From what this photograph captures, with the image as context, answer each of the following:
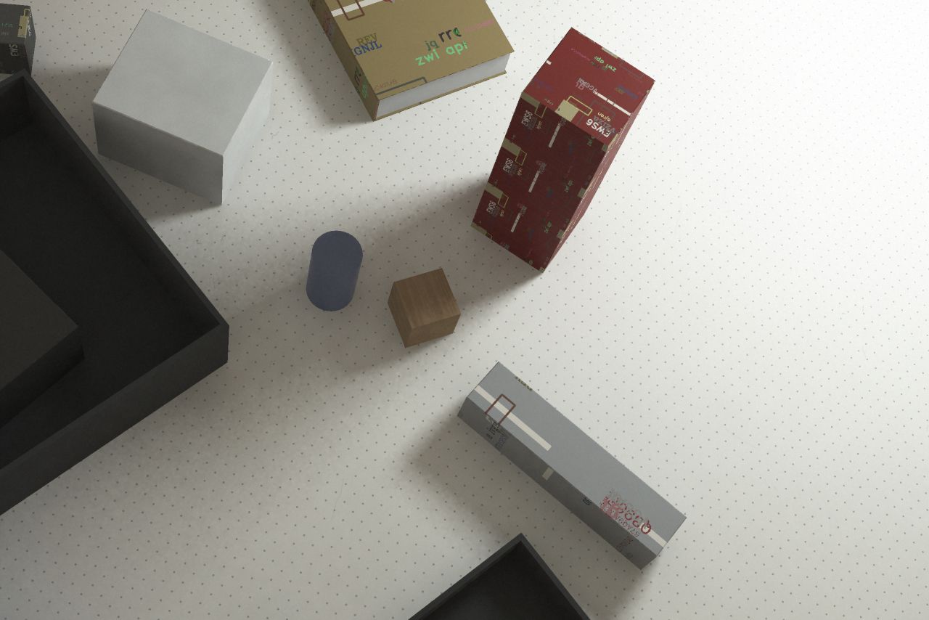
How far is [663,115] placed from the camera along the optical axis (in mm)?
1268

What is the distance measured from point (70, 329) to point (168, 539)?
0.167m

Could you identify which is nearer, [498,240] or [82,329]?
[82,329]

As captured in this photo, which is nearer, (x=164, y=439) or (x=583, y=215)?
(x=164, y=439)

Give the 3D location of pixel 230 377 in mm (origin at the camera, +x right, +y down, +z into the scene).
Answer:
(-179, 51, 1109)

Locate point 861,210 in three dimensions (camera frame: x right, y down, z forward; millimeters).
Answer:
(347, -86, 1264)

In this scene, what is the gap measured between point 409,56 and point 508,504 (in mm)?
381

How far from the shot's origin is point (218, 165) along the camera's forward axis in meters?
1.104

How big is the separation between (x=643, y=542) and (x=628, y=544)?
2.0cm

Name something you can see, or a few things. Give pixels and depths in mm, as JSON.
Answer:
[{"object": "cylinder", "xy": [334, 270], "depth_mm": 1085}]

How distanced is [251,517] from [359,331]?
0.563 ft

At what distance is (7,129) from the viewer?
45.01 inches

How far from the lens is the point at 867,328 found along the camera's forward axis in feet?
3.999

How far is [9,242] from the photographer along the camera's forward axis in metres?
1.119

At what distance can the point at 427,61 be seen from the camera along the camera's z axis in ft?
3.964

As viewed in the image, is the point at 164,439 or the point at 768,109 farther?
the point at 768,109

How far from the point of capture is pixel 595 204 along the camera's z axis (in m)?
1.222

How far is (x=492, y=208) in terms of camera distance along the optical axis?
1.151 meters
